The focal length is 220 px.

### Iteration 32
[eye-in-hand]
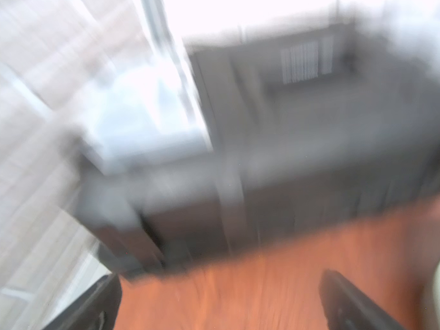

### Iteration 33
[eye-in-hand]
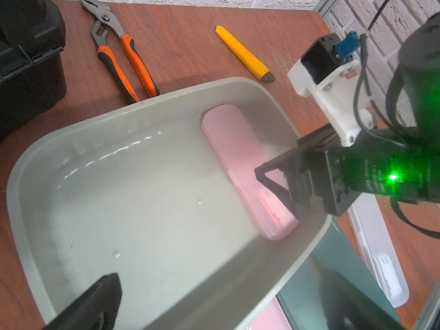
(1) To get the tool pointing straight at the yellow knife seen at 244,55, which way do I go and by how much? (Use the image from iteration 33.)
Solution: 4.5 centimeters right, 6.4 centimeters up
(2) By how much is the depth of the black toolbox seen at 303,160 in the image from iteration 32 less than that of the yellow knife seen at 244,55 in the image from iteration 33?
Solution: 29.2 centimeters
